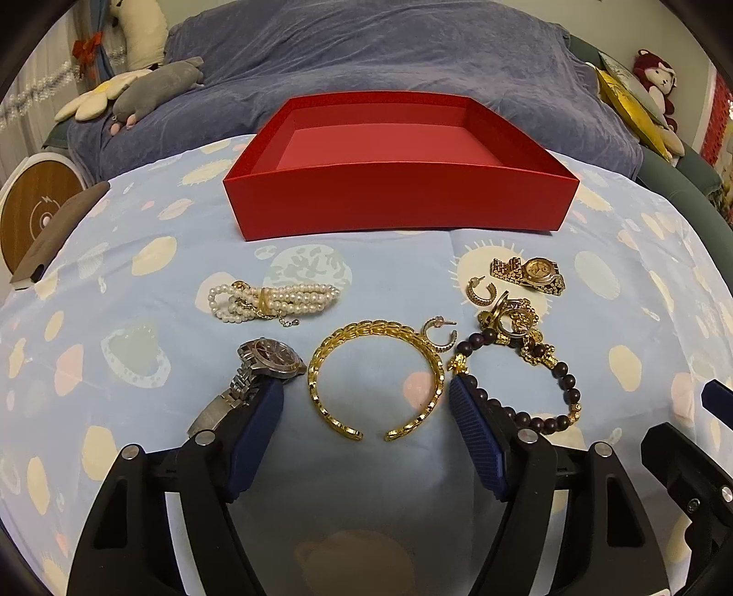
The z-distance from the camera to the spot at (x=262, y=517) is 0.084 meters.
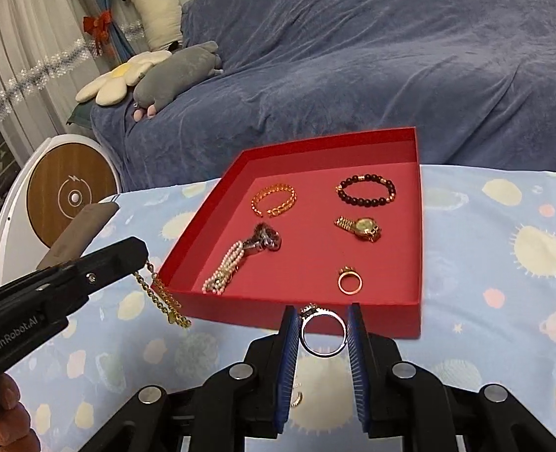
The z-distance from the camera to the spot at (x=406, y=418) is 0.059 meters.
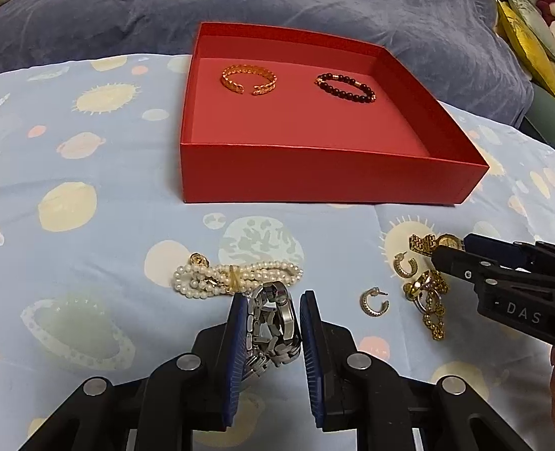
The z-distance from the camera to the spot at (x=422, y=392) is 0.069 meters.
